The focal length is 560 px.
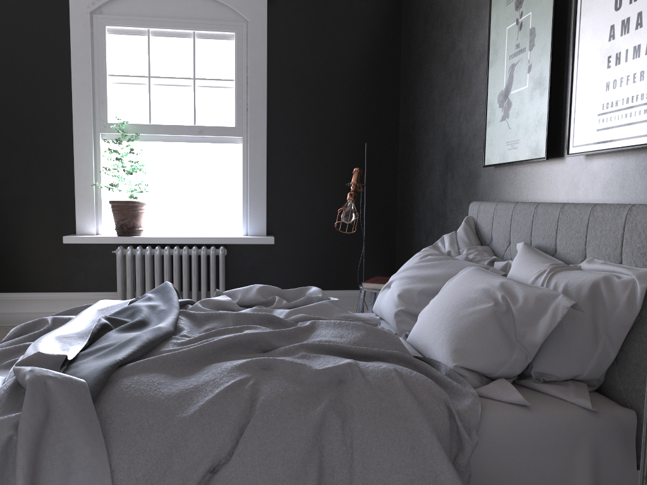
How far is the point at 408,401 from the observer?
6.20 ft

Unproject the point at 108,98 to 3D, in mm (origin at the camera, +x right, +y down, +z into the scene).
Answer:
(-2079, -1504, 5415)

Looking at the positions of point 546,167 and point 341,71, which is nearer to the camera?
point 546,167

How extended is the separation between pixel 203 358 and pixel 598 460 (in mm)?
1483

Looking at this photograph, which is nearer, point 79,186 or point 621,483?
point 621,483

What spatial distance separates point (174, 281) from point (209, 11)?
2641 millimetres

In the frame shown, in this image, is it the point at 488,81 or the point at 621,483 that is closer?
the point at 621,483

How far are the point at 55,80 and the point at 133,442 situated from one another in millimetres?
4785

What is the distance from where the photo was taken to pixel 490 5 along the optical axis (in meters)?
3.54

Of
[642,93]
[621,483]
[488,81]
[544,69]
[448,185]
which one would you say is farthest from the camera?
[448,185]

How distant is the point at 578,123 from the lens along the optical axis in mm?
2602

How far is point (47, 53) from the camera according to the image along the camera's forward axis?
17.7 ft

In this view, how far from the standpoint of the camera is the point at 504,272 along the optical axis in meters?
2.87

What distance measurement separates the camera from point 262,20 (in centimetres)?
548

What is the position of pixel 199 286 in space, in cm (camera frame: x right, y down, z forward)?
(-128, 34, 579)

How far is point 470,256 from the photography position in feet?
10.3

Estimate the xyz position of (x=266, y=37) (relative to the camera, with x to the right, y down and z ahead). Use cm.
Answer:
(-56, -212, 550)

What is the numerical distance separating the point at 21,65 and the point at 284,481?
523 cm

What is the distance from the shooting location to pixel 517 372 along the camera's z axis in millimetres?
2122

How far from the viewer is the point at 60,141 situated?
548 centimetres

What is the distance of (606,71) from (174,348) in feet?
7.09

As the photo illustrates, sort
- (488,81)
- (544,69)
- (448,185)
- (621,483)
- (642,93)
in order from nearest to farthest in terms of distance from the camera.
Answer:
(621,483) → (642,93) → (544,69) → (488,81) → (448,185)

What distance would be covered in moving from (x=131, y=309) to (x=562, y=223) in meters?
2.06
